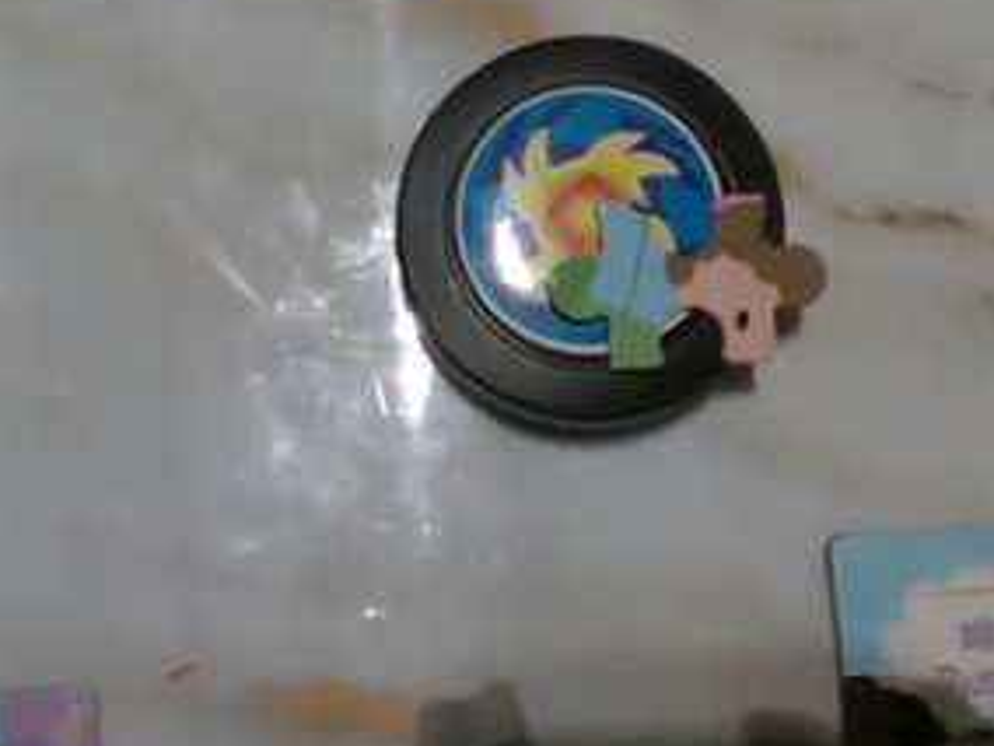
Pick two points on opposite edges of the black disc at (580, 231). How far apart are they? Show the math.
True size ~ 7.4 cm
Endpoints: (498, 411), (661, 54)
Size in pixels = sqrt((661 - 498)**2 + (411 - 54)**2) = 392 px
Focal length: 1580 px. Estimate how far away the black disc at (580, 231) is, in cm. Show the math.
Depth = focal length * true size / size in pixels = 1580 * 7.4 / 392 = 29.8 cm
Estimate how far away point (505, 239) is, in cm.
29.5
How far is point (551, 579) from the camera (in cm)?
31.6
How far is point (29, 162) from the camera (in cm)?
32.6
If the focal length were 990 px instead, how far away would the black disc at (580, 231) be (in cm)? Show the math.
Depth = focal length * true size / size in pixels = 990 * 7.4 / 392 = 18.7 cm
